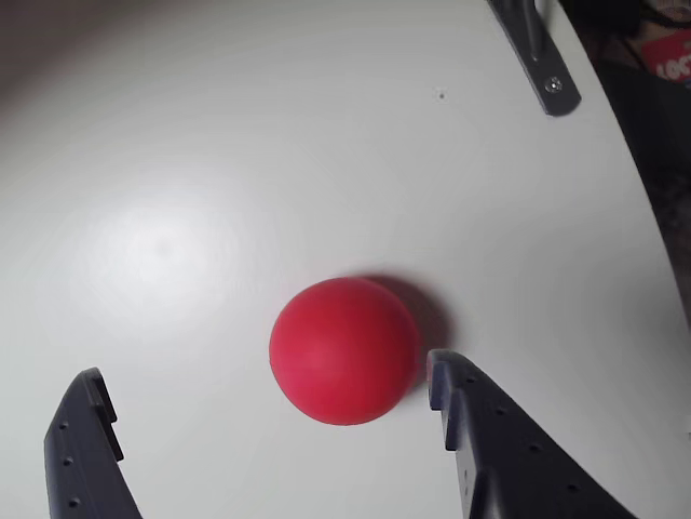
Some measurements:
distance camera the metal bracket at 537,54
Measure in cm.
24.0

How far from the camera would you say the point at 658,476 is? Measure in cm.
26.6

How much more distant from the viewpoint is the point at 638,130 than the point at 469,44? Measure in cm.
13.0

